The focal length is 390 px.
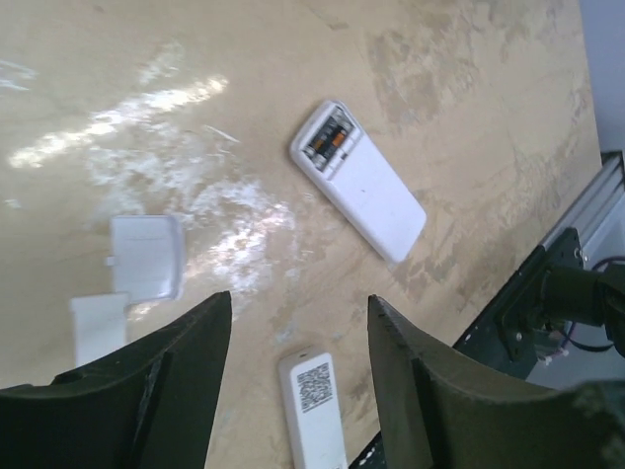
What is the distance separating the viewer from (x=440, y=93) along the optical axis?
1.144 feet

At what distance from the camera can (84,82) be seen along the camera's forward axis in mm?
195

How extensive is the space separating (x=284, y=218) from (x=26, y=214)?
0.14 meters

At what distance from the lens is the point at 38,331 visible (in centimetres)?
19.1

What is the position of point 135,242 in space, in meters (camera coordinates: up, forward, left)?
(-0.004, 0.212, 0.097)

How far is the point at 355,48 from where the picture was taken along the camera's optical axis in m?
0.29

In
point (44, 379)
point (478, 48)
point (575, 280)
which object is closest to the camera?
point (44, 379)

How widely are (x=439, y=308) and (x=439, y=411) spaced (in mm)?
327

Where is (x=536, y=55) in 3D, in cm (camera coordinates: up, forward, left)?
(20.8, 44.0, -26.1)

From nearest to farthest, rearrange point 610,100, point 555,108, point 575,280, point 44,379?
point 44,379
point 575,280
point 555,108
point 610,100

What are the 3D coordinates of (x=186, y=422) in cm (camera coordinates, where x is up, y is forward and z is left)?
(-4.7, 9.5, 3.1)

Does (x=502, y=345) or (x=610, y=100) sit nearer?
(x=502, y=345)

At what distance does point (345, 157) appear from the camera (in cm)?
27.2

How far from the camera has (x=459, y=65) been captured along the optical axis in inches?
14.25

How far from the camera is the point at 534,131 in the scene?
0.45 m

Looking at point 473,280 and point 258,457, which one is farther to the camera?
point 473,280

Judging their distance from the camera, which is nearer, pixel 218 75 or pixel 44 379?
pixel 44 379

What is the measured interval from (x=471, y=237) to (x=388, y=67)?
190 millimetres

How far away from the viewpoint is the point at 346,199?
0.897ft

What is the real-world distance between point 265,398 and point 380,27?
294 millimetres

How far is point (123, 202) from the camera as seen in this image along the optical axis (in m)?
0.21

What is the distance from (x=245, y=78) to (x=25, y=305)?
6.86 inches

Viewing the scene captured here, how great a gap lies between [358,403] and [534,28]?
451mm
